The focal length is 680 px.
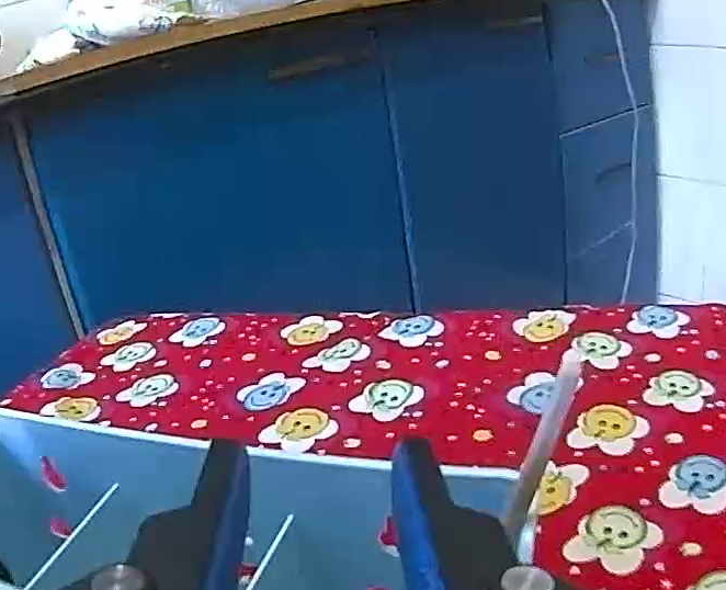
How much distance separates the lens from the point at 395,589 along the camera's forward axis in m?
0.18

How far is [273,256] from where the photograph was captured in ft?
2.70

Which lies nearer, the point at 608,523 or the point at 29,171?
the point at 608,523

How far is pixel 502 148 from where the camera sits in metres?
1.05

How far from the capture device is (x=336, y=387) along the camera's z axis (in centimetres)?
39.1

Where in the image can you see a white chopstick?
(545, 442)

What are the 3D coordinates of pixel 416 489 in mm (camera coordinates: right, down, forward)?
(9, 31, 105)

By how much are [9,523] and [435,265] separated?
0.85 m

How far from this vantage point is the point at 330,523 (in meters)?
0.17

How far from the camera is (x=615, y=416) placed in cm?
31.9

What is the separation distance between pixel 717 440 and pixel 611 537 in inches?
3.33

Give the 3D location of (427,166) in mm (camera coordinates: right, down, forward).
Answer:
(93, -184, 949)

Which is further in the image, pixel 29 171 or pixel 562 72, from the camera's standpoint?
pixel 562 72

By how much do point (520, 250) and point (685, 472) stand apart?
34.85 inches

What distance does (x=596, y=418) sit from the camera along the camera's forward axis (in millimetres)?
319

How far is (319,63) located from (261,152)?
13.5cm

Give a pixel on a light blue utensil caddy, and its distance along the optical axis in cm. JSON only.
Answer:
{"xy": [50, 435], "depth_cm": 19.9}

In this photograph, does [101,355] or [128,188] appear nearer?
[101,355]

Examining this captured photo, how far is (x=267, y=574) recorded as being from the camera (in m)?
0.16
